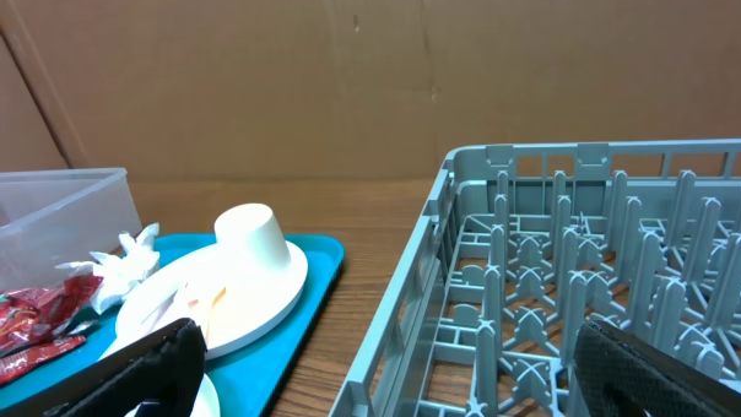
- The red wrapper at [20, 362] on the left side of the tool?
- Yes.
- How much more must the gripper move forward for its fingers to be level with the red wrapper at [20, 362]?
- 18.7 centimeters.
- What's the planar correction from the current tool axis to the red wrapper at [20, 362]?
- Left 33.4 centimeters, then down 21.5 centimeters.
